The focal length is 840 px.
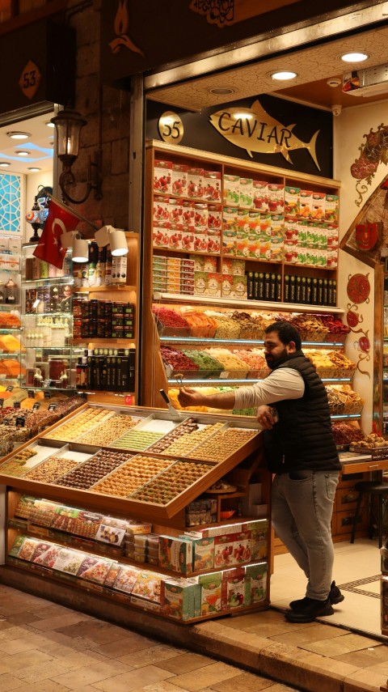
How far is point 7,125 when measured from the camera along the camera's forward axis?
901 cm

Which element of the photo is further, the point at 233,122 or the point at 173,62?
the point at 233,122

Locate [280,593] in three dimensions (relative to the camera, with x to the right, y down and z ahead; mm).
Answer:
(598, 1718, 5867)

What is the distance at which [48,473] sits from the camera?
6.32 metres

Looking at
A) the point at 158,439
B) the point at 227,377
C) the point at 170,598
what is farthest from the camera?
the point at 227,377

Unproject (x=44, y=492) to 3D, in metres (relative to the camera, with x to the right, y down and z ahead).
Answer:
(-1.09, 1.06, 6.14)

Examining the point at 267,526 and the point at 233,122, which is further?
the point at 233,122

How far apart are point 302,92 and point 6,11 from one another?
10.4 ft

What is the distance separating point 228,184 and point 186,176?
605 mm

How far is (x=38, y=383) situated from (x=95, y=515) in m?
2.37

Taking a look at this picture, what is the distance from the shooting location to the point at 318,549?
17.1ft

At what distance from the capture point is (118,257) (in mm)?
7238

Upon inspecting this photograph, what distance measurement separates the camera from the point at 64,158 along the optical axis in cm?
771

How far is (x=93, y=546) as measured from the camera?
19.1ft

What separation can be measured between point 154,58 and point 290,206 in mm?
2684

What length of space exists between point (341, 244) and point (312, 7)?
13.1ft

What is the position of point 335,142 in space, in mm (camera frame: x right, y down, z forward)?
(1556, -2234, 9266)

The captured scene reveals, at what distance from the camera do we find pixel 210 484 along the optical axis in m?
5.16

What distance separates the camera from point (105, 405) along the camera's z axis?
23.0 ft

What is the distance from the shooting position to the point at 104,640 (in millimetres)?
5219

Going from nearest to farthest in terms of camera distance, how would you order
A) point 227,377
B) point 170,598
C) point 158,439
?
point 170,598 < point 158,439 < point 227,377

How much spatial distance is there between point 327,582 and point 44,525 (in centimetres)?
221

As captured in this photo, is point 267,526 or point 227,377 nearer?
point 267,526
